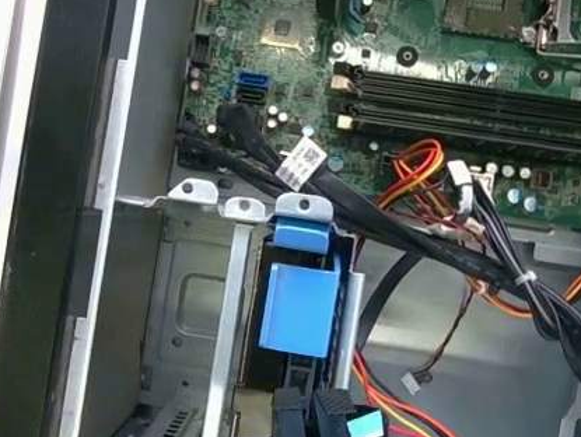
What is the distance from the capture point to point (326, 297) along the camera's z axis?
17.0cm

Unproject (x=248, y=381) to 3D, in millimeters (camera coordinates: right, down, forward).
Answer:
(-13, 51, 175)

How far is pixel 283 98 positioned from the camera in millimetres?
309

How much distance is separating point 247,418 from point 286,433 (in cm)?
4.5

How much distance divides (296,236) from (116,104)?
6.5cm

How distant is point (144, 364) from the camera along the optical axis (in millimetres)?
324

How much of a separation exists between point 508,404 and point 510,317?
0.05m

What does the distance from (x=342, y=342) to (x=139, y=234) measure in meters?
0.14

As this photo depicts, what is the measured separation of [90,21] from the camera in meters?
0.15

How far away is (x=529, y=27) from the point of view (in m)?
0.31

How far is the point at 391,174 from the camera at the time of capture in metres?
0.30

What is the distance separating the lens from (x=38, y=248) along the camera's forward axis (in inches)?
6.07

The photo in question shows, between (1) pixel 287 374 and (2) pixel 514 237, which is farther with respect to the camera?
(2) pixel 514 237

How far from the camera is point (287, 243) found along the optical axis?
167 millimetres

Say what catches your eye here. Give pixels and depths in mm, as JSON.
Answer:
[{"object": "blue carrier", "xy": [296, 307], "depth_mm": 170}]

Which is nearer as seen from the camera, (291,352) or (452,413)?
(291,352)

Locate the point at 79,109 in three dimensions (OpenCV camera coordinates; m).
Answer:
(-0.060, -0.031, 0.154)

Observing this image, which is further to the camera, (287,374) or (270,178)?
(270,178)
